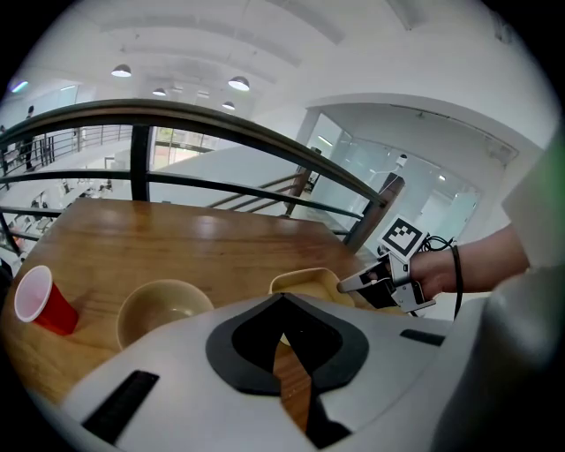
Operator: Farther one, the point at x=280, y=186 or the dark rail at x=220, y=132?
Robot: point at x=280, y=186
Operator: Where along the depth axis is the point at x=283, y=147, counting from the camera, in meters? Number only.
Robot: 0.44
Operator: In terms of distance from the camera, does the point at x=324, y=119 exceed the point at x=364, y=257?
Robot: yes
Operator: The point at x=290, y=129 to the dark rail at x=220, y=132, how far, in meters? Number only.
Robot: 3.34
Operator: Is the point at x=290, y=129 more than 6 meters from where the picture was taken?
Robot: no
